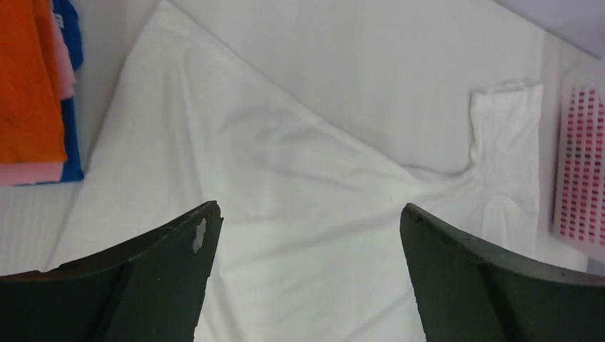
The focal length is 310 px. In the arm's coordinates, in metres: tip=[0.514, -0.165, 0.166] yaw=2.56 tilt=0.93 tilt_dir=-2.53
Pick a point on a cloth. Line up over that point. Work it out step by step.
Cloth: pixel (30, 122)
Where the gripper would land: (236, 188)
Gap right in the image ≈ -0.126 m
Gap up in the image ≈ 0.044 m
Image right, in the arm's axes = (cos(yaw), sin(yaw)) = (cos(2.56), sin(2.56)) = (-0.836, 0.549)
Image up, in the arm's axes = (-sin(yaw), cos(yaw)) = (-0.549, -0.836)
Move = gap right * image right + gap up * image up = -0.126 * (-0.836, 0.549) + 0.044 * (-0.549, -0.836) = (0.081, -0.106) m
Target = tip + move = (0.514, -0.165) + (0.081, -0.106) = (0.595, -0.271) m
Distance to move = sqrt(0.081^2 + (-0.106)^2) = 0.133 m
Already lined up (within 0.02 m)? 0.133 >= 0.02, so no
